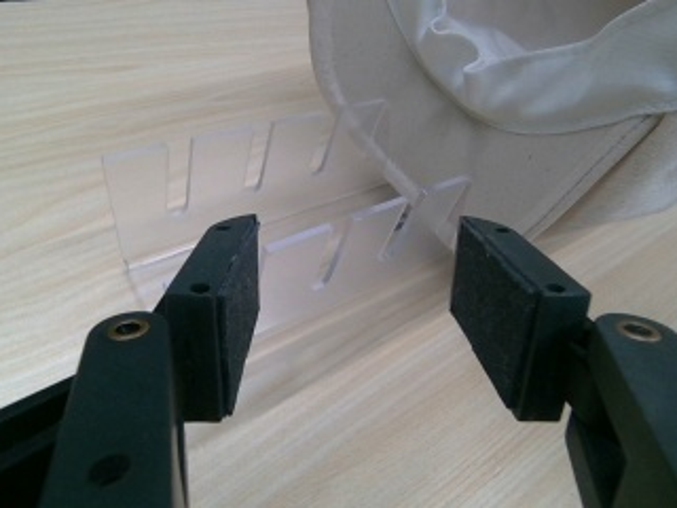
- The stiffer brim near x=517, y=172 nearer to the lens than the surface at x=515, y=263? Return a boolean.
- false
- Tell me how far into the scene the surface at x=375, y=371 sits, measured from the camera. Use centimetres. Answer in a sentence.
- From where the picture was taken, the surface at x=375, y=371 is about 21.6 centimetres away.
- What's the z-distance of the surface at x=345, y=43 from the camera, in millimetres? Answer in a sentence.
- From where the picture was taken, the surface at x=345, y=43 is about 242 millimetres away.
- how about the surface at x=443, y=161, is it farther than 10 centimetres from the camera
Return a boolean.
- true
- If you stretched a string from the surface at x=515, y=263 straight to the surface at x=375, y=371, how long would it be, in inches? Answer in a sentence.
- The 3D distance between the surface at x=515, y=263 and the surface at x=375, y=371 comes to 5.4 inches.
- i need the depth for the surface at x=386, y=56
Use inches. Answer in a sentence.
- The distance between the lens and the surface at x=386, y=56 is 9.3 inches.
